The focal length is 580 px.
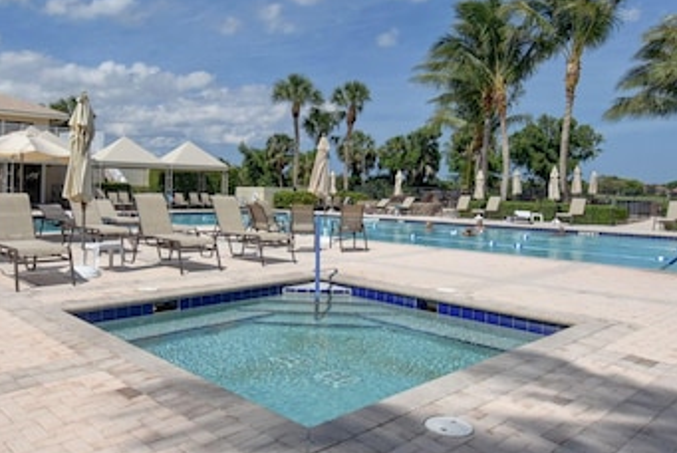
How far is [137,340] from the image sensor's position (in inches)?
243

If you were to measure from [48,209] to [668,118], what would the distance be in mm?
29003

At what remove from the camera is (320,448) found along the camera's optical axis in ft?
9.99

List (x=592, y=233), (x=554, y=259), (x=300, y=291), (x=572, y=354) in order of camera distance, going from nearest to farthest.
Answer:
(x=572, y=354) < (x=300, y=291) < (x=554, y=259) < (x=592, y=233)

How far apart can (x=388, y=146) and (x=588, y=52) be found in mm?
26876

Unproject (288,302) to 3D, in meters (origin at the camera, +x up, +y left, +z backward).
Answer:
(-1.01, 0.69, -7.96)

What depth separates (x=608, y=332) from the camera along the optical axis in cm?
578

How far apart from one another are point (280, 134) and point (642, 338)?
135 feet

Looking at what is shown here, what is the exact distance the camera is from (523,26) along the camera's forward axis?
26.0 metres

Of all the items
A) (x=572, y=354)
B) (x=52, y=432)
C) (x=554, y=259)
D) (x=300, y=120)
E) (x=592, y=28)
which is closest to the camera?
(x=52, y=432)

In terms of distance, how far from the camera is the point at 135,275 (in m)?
8.47

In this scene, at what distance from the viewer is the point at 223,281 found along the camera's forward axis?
8025 millimetres

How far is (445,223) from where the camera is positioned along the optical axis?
879 inches

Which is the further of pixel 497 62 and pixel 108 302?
pixel 497 62

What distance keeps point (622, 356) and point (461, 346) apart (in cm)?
168

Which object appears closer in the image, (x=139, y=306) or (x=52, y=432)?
(x=52, y=432)

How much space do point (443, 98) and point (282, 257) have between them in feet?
75.9

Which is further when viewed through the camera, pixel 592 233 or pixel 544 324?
pixel 592 233

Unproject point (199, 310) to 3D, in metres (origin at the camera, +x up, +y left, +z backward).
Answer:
(-1.02, 1.73, -7.21)

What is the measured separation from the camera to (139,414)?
342 centimetres

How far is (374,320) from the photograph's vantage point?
7.34 m

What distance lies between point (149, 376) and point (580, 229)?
18933mm

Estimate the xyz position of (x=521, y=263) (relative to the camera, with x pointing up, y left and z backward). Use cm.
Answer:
(-63, -331, -1106)
